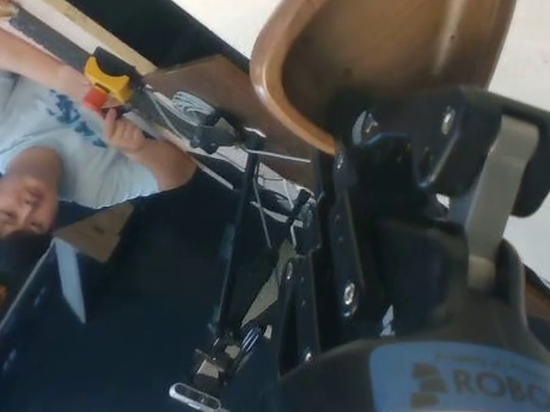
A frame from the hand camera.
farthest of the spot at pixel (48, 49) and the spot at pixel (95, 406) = spot at pixel (95, 406)
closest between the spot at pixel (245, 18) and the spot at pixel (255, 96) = spot at pixel (245, 18)
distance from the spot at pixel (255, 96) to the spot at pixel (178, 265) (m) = 2.25
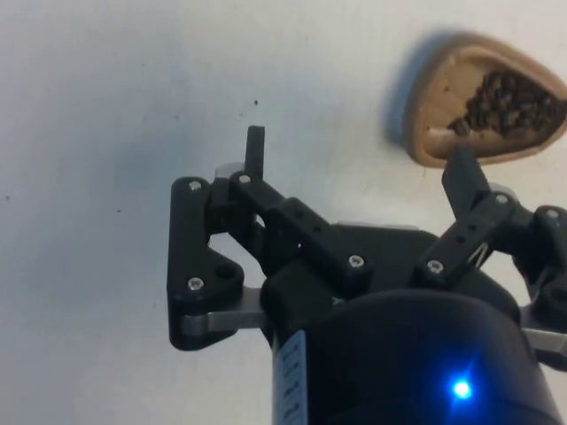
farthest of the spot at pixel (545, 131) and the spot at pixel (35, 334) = spot at pixel (35, 334)
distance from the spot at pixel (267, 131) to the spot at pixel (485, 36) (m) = 0.13
